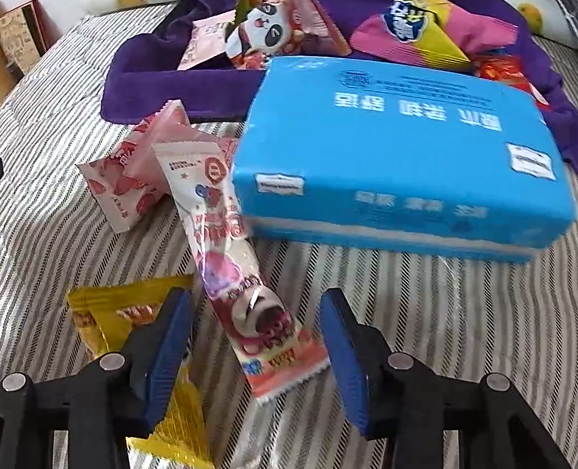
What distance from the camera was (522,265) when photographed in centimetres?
16.0

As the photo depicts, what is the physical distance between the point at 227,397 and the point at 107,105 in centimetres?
22.4

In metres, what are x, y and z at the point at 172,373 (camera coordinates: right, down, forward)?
(-0.030, 0.038, 0.083)

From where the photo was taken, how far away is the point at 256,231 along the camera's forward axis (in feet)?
0.565

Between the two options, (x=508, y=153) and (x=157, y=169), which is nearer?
(x=508, y=153)

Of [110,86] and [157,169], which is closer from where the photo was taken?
[157,169]

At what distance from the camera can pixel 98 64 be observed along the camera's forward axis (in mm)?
294

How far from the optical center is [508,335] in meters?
0.143

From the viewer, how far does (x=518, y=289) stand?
15.4 cm

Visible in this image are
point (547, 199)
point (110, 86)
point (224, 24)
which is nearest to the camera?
point (547, 199)

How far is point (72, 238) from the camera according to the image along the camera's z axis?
185 mm

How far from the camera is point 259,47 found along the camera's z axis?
0.668ft

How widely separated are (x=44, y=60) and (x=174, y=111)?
1.117 feet

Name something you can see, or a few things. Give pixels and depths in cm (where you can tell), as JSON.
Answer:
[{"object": "long pink snack stick", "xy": [239, 268], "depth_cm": 13.9}, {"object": "purple towel", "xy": [161, 85], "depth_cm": 20.5}, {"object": "yellow packet", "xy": [113, 320], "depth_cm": 10.5}, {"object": "striped mattress", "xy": [539, 352]}, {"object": "blue tissue pack", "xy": [400, 157], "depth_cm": 12.7}, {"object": "small red packet", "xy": [500, 71], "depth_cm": 19.8}]

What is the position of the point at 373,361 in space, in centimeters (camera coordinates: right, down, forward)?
(2.1, 3.2, 8.0)

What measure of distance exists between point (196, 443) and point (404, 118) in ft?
0.528

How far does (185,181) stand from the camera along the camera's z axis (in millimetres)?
143
